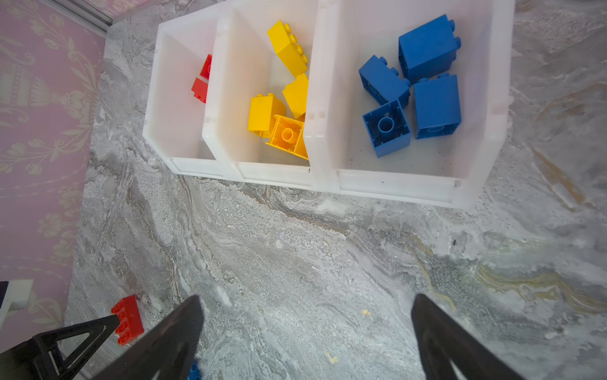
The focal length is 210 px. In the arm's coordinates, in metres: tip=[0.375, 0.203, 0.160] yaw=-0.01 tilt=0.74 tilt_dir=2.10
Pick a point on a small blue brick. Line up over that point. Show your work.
Small blue brick: pixel (428, 46)
Where the gripper would land: (361, 256)
Gap right in the picture: about 0.071 m
Gap up in the picture: about 0.173 m
Picture right, in the arm's axes = (cos(yaw), sin(yaw)) = (cos(-0.01), sin(-0.01)) = (1.000, -0.010)
Picture up, in the arm's axes = (-sin(yaw), cos(yaw)) = (0.010, 1.000)
Move = gap right * picture right + gap up * picture up = 0.071 * (1.000, -0.010) + 0.173 * (0.010, 1.000) = (0.073, 0.172) m
Target = tip + move = (0.375, 0.203) + (0.073, 0.172) = (0.448, 0.375) m
Distance to move = sqrt(0.073^2 + 0.172^2) = 0.187 m
Lined up already (within 0.02 m)? 0.187 >= 0.02, so no
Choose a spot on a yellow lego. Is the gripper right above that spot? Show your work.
Yellow lego: pixel (289, 52)
Where the gripper would land: (361, 256)
Gap right in the picture: about -0.059 m
Gap up in the picture: about 0.206 m
Picture right, in the arm's axes = (cos(yaw), sin(yaw)) = (cos(-0.01), sin(-0.01)) = (1.000, -0.010)
Picture up, in the arm's axes = (-sin(yaw), cos(yaw)) = (0.010, 1.000)
Move = gap right * picture right + gap up * picture up = -0.059 * (1.000, -0.010) + 0.206 * (0.010, 1.000) = (-0.057, 0.207) m
Target = tip + move = (0.375, 0.203) + (-0.057, 0.207) = (0.318, 0.410) m
Distance to move = sqrt((-0.057)^2 + 0.207^2) = 0.215 m
Lined up (within 0.02 m)? 0.215 >= 0.02, so no
